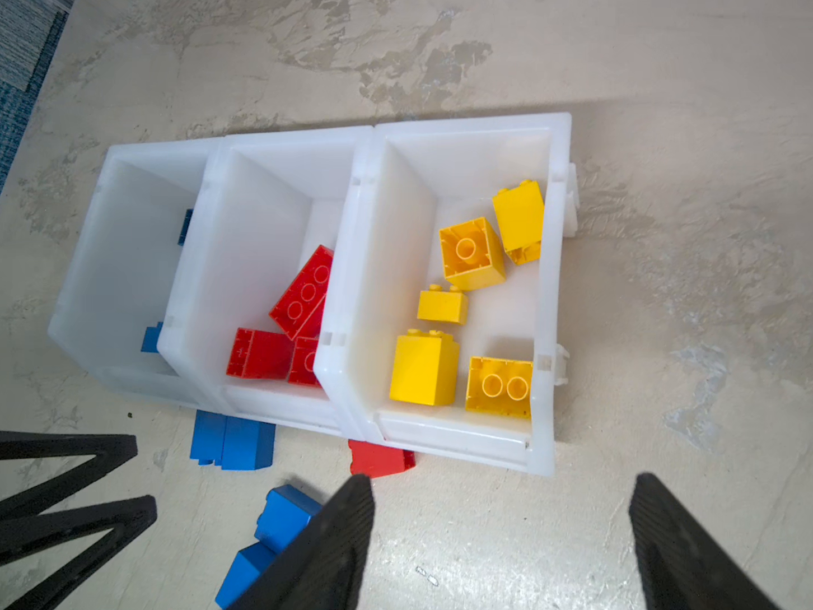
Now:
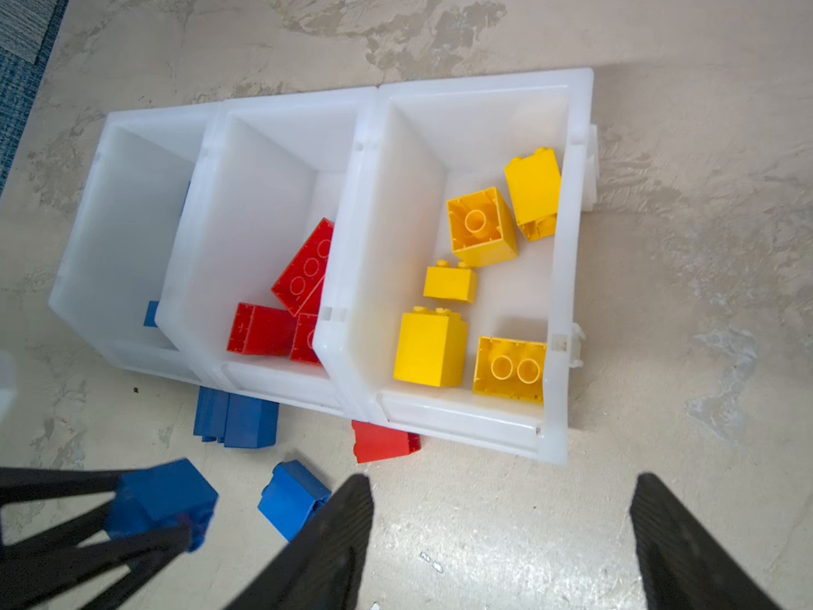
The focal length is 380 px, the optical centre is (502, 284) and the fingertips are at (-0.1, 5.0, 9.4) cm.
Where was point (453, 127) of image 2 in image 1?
[445, 162]
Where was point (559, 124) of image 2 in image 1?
[541, 159]
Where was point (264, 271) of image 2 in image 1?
[262, 297]
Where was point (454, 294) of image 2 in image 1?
[447, 316]
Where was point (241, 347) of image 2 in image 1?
[240, 371]
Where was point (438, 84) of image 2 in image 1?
[431, 125]
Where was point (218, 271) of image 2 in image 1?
[218, 298]
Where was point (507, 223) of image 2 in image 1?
[495, 250]
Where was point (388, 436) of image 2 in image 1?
[384, 454]
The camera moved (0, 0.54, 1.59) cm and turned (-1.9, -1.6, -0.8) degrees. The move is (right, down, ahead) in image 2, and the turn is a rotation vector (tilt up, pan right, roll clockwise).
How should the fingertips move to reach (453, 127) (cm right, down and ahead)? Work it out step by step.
Match in image 1: (445, 162)
Lens distortion: small, but non-square pixels can throw off triangulation
Estimated depth ≈ 22.8 cm
Right of the camera ≈ -2.9 cm
Down from the camera ≈ -8.8 cm
From the fingertips = (right, down, depth) − fingertips = (-2.9, -8.8, 22.8) − (-0.1, 5.0, 9.4) = (-2.8, -13.8, 13.4) cm
Would closing now pinch that exact spot? no
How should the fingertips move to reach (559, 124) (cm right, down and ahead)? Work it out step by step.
Match in image 1: (541, 159)
Lens distortion: small
Corrected for the turn = (541, 159) rotated by (1.9, 1.6, 0.8) degrees = (554, 145)
Disparity in y = 145 − 124 = 21 px
Pixels from centre = 145 − 284 = -139 px
Depth = (focal length × move down − pixels from centre × move ahead) ÷ disparity = (380 × 0.54 − (-139) × 1.59) ÷ 21 = (205.2 − (-221.01)) ÷ 21 = 426.21 ÷ 21 = 20.3 cm
Right of the camera ≈ 3.0 cm
Down from the camera ≈ -8.0 cm
From the fingertips = (right, down, depth) − fingertips = (3.0, -8.0, 20.3) − (-0.1, 5.0, 9.4) = (3.1, -13.0, 10.9) cm
Would closing now pinch that exact spot? no
